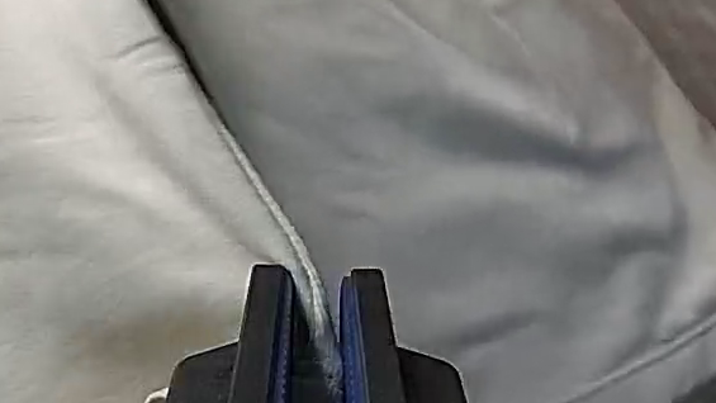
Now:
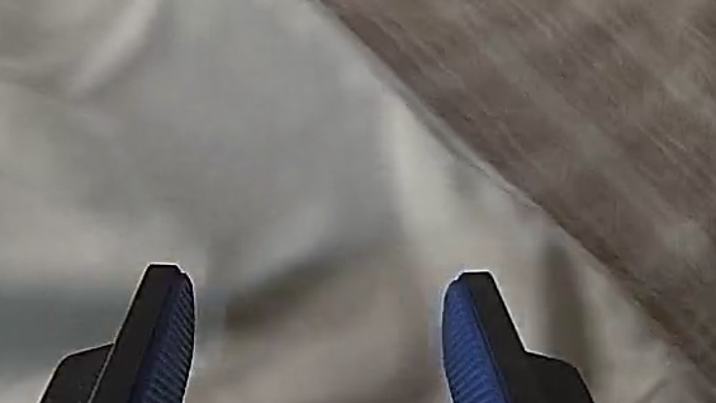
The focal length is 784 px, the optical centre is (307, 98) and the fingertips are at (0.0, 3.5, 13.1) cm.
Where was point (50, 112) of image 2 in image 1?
[476, 8]
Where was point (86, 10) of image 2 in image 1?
out of view
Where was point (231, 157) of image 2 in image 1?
[580, 74]
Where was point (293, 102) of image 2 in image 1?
[609, 55]
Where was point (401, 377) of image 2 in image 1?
[671, 222]
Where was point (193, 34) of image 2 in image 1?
out of view
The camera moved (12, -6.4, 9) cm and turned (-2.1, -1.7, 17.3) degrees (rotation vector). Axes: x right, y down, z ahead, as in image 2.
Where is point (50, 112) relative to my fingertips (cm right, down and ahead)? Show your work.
Match in image 1: (476, 8)
Lens distortion: small
Without the rotation = (476, 8) rotated by (2.1, 1.7, -17.3) degrees = (462, -72)
Shift in x = 462 - 50 = 412 px
Pixels from centre = 462 - 307 = 155 px
Depth = (focal length * move right - pixels from centre * move ahead) / shift = (784 * 12 - 155 * 9) / 412 = (9408 - 1395) / 412 = 8013 / 412 = 19.4 cm
Right of the camera ≈ -6.6 cm
Down from the camera ≈ 0.4 cm
From the fingertips = (right, down, depth) - fingertips = (-6.6, 0.4, 19.4) - (0.0, 3.5, 13.1) = (-6.6, -3.1, 6.3) cm
Would closing now pinch that exact spot? no
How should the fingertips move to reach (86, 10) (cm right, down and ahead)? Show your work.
Match in image 1: out of view, so can't triangulate
Estimated depth ≈ 21.1 cm
Right of the camera ≈ -6.1 cm
Down from the camera ≈ -2.4 cm
From the fingertips = (right, down, depth) - fingertips = (-6.1, -2.4, 21.1) - (0.0, 3.5, 13.1) = (-6.1, -5.9, 8.0) cm
Would closing now pinch that exact spot? no
